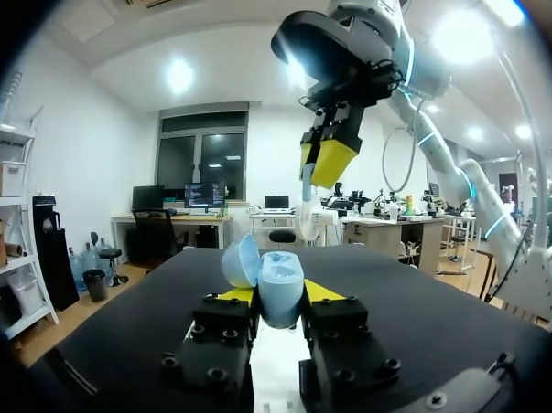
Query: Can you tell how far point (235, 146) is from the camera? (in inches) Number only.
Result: 115.3
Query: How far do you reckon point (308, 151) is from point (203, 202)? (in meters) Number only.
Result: 2.408
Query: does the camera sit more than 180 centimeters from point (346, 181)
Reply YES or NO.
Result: YES
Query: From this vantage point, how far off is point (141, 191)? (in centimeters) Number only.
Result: 225.3
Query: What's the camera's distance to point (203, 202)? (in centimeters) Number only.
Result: 237.9
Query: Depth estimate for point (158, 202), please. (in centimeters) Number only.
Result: 234.2
